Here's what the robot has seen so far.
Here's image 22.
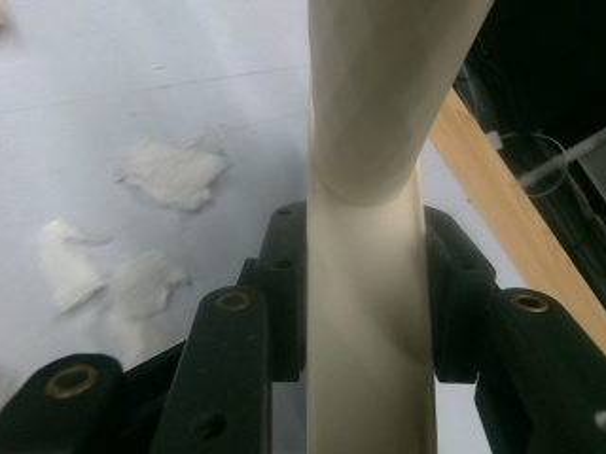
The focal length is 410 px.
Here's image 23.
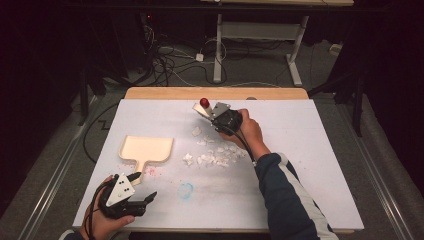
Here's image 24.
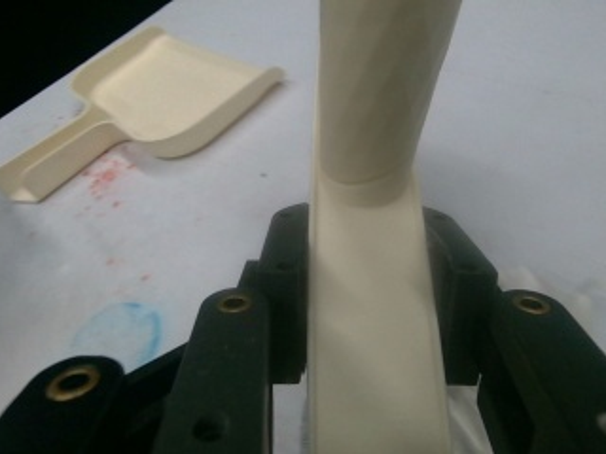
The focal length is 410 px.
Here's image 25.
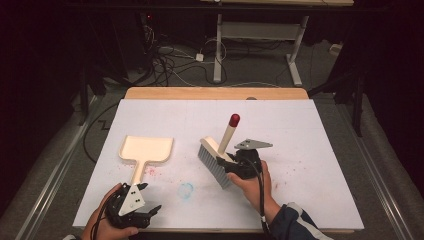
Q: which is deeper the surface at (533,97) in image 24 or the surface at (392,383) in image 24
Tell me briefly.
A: The surface at (533,97) in image 24, it's more distant.
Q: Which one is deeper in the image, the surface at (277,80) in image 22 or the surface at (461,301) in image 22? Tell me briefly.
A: Probably the surface at (277,80) in image 22.
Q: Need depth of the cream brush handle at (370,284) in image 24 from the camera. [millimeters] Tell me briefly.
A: Roughly 86 millimeters from the viewpoint.
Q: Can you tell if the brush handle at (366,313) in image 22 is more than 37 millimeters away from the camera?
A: Yes.
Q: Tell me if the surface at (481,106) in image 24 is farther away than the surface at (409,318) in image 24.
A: Yes.
